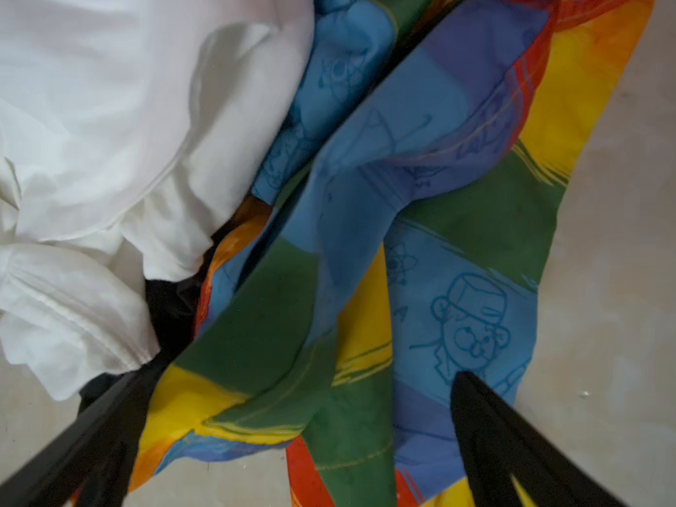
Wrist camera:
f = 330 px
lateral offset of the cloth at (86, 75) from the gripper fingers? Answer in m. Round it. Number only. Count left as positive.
+0.08

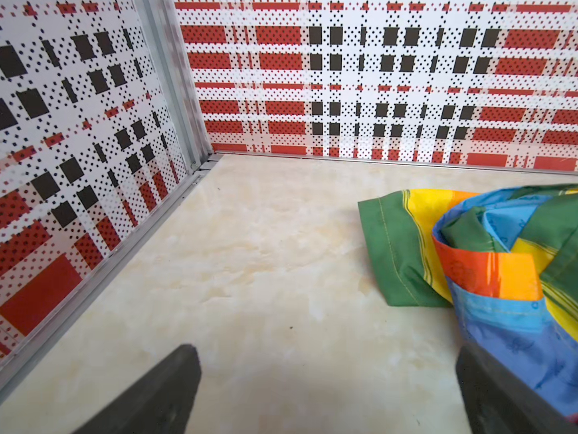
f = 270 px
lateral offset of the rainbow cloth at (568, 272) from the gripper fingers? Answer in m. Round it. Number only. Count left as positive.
-0.16

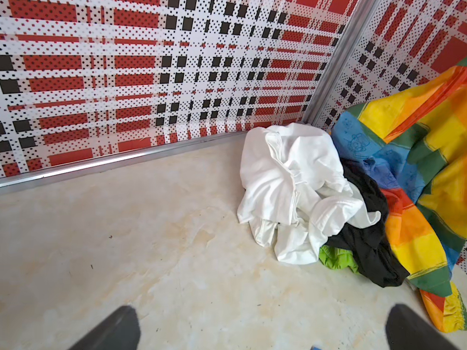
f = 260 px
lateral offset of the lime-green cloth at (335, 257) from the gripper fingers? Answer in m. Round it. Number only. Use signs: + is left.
-0.15

